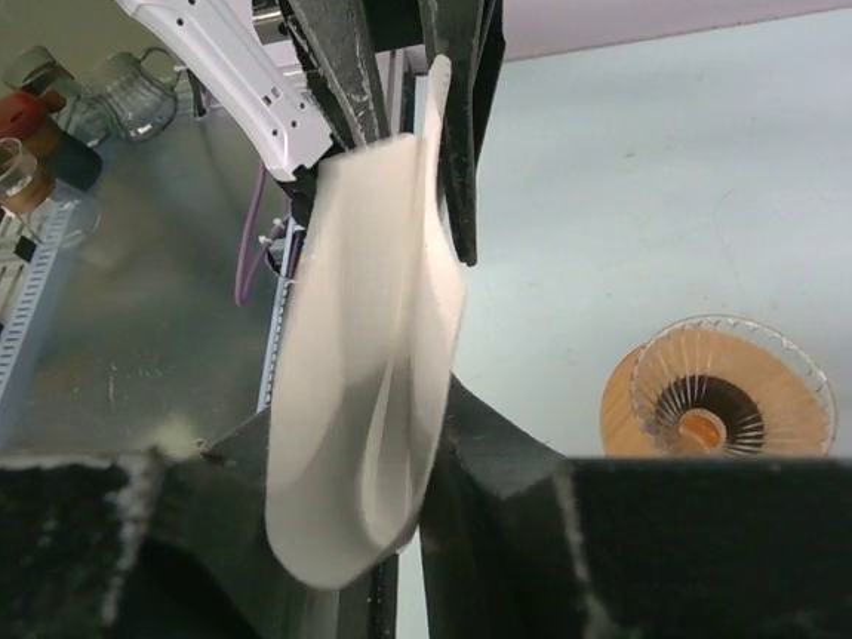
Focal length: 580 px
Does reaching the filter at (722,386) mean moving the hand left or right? Right, that's it.
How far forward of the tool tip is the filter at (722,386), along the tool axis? 9.3 cm or so.
